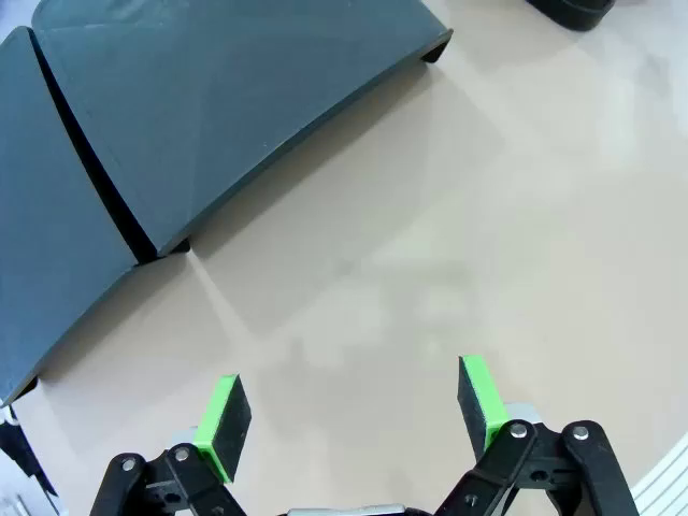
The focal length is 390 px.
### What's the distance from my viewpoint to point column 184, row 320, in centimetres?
Around 26.4cm

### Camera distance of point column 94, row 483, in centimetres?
Around 26.7cm

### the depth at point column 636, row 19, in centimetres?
Around 23.1cm

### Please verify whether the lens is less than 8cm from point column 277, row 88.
No

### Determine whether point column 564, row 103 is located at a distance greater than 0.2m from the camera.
Yes

